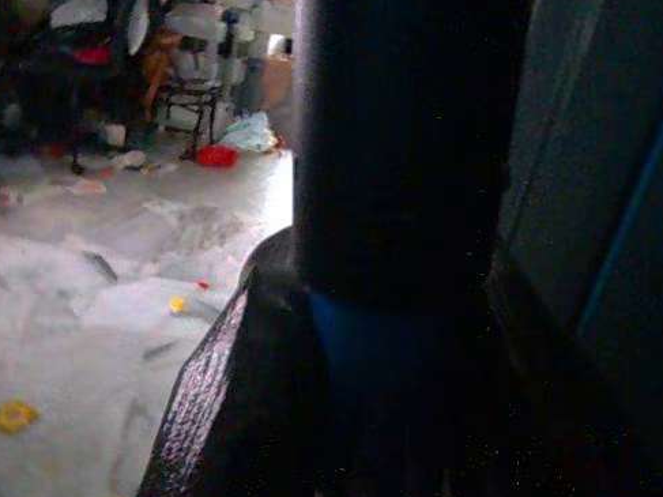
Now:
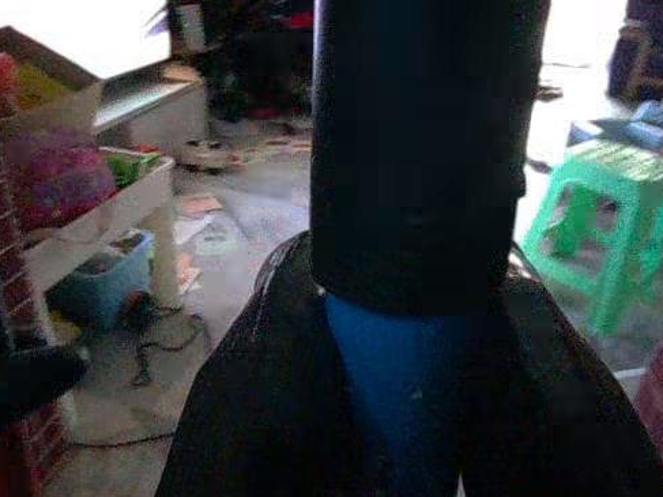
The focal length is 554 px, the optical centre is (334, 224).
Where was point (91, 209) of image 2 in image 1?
out of view
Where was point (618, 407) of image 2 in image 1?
on the gripper
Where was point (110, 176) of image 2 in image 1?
out of view
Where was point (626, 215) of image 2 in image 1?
hidden
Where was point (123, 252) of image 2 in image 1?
out of view
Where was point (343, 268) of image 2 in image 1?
on the gripper
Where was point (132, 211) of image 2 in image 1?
out of view
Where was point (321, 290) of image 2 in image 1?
on the gripper
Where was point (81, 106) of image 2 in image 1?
out of view
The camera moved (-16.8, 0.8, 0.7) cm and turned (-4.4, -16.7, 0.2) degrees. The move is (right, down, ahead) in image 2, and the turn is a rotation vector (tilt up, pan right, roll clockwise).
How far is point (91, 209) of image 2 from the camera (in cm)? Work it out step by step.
Match in image 1: out of view, so can't triangulate
Estimated depth ≈ 100.7 cm
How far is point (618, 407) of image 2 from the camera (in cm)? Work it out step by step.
Match in image 1: it moves with the camera, so can't triangulate
Estimated depth ≈ 6.1 cm
